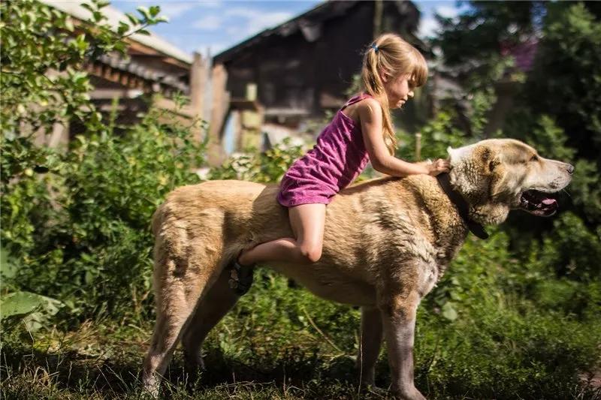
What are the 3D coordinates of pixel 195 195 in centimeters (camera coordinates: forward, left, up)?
(398, 64, 3)

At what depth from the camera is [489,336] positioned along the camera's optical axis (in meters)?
4.94

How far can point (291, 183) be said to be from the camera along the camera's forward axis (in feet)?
12.7

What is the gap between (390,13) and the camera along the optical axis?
23484mm

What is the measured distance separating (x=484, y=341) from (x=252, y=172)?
271cm

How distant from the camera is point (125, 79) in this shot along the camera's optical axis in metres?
10.2

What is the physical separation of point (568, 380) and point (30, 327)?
372 centimetres

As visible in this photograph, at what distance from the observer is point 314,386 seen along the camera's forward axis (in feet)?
12.8

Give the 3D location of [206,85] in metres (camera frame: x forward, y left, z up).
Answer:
(10.48, 1.53, 1.86)

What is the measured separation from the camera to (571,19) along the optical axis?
833 cm

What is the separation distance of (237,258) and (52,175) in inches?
123

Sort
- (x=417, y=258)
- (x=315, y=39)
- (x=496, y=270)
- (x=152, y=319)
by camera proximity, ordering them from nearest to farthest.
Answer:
(x=417, y=258)
(x=152, y=319)
(x=496, y=270)
(x=315, y=39)

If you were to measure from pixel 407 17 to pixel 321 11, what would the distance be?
13.4ft

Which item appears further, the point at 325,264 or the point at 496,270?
the point at 496,270

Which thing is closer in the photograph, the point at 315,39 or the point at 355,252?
the point at 355,252

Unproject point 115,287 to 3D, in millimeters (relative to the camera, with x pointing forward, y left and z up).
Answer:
(5195, 1487, -700)

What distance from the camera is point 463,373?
163 inches

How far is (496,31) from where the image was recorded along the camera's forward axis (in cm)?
1656

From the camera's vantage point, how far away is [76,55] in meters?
5.23

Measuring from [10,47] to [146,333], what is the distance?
2508 millimetres

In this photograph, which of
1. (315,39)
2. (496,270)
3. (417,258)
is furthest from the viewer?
(315,39)

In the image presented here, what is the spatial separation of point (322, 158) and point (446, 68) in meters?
16.4

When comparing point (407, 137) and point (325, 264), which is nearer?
point (325, 264)
